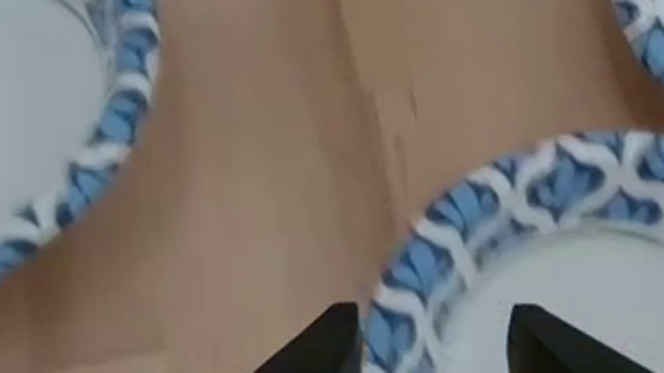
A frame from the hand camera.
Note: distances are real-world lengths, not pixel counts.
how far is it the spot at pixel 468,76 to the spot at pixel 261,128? 9.2 cm
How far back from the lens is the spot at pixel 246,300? 25.0 cm
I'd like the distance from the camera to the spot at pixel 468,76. 28.9 cm
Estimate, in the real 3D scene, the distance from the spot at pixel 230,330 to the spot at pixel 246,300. 1.3 cm
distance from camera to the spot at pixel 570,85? 28.8 cm
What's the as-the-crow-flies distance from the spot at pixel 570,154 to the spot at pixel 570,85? 7.0 cm
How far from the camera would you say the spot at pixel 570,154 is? 23.0 cm
